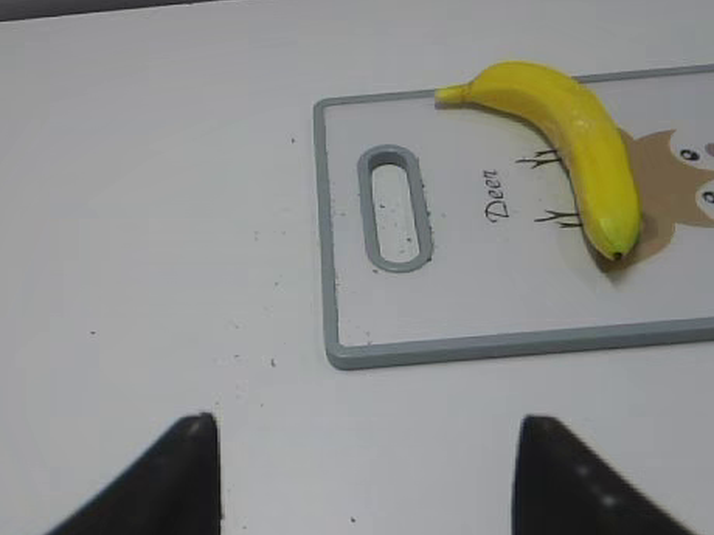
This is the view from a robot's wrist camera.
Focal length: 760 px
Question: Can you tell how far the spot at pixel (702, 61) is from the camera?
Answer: 558mm

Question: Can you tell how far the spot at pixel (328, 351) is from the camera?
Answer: 409mm

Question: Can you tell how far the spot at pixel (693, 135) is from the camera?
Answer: 501mm

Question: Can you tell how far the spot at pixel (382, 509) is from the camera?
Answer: 357mm

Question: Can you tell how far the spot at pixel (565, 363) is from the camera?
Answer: 403mm

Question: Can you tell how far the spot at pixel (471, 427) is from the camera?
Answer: 382mm

